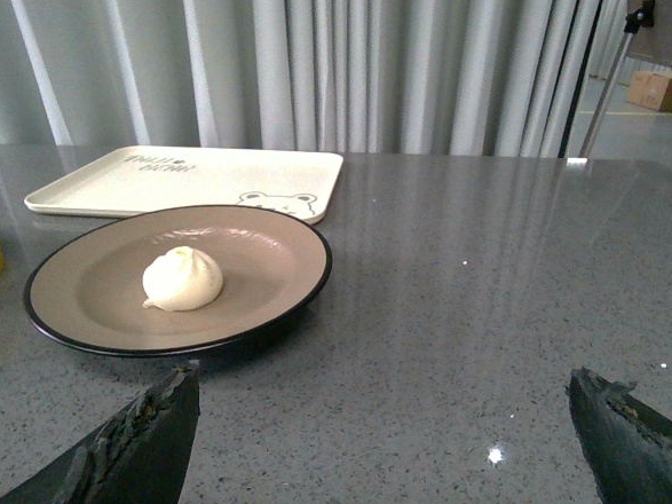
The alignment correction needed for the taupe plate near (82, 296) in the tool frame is 19.7 cm to the left and 11.0 cm down.
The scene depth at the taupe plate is 33.5 cm.
